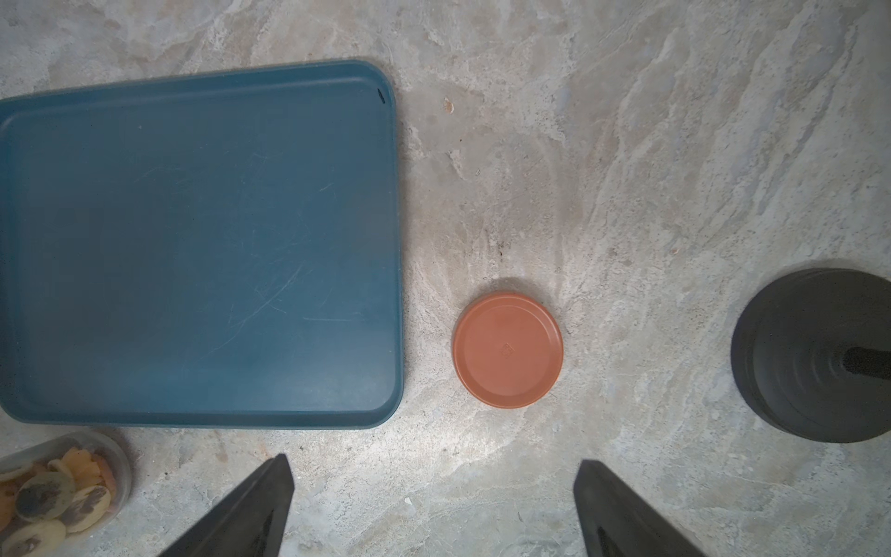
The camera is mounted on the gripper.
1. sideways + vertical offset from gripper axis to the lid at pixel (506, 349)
Right 0.055 m and down 0.051 m.
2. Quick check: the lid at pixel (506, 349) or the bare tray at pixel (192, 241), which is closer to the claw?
The lid.
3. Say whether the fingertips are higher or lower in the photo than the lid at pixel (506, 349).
Lower.
